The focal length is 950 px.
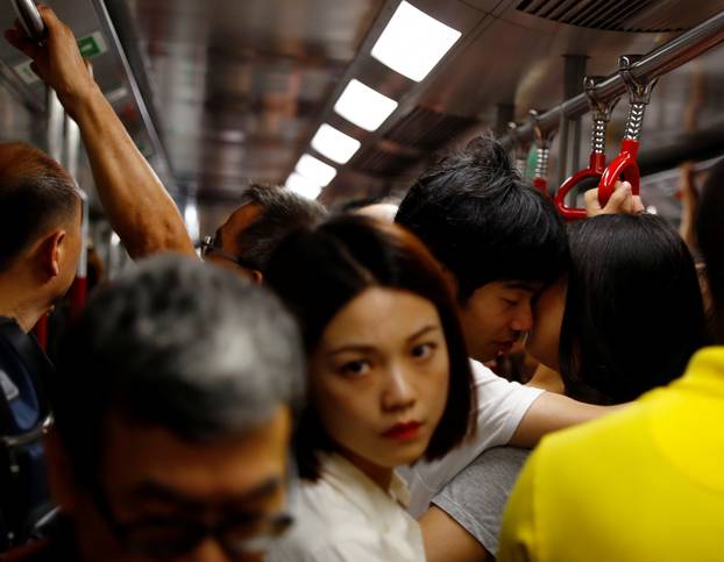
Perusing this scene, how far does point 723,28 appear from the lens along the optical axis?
1761mm

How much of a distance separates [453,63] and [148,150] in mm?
2600

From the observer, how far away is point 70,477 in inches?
31.6

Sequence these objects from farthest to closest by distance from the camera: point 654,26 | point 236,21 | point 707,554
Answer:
point 236,21, point 654,26, point 707,554

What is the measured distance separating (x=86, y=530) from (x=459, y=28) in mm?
2332

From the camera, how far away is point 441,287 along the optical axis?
3.86ft

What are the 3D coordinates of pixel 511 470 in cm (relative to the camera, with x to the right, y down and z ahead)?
(24, 30, 150)

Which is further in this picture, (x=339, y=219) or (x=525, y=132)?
(x=525, y=132)

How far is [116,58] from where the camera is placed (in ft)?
11.1

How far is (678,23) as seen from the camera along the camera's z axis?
269 cm

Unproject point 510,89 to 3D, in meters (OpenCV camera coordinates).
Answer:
(0.55, -0.71, 3.50)

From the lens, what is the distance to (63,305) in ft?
15.5

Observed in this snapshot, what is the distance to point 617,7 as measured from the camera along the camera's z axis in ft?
8.39

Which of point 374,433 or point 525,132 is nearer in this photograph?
point 374,433

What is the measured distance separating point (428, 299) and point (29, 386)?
28.5 inches

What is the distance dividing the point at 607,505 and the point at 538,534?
0.09 meters

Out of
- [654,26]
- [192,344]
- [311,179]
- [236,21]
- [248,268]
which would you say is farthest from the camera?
[311,179]

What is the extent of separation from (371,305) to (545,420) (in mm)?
507

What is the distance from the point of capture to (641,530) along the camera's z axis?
3.38ft

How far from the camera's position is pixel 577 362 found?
5.37ft

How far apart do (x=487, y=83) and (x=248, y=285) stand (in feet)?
9.14

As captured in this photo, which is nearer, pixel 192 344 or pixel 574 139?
pixel 192 344

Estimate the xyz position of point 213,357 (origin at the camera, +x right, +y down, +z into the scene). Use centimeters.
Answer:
(-11, 6, 71)
